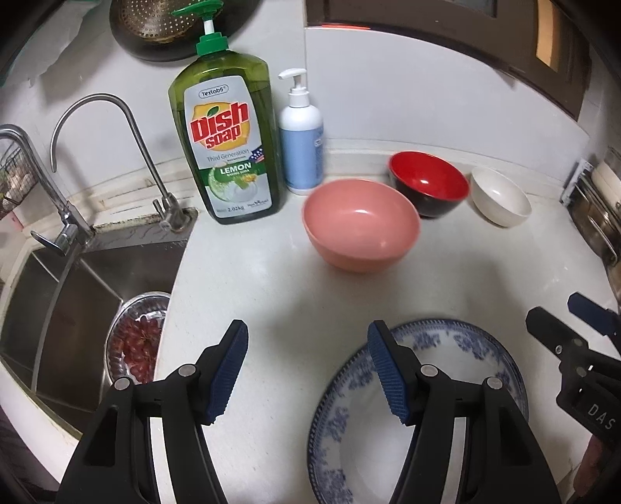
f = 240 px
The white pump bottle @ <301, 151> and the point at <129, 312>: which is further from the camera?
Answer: the point at <129, 312>
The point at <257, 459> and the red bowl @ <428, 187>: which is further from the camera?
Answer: the red bowl @ <428, 187>
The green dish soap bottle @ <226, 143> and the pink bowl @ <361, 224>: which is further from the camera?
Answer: the pink bowl
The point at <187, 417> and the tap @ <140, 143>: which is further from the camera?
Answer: the tap @ <140, 143>
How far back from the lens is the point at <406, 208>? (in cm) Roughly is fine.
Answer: 25 cm
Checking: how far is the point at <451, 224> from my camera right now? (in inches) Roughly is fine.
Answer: 12 in
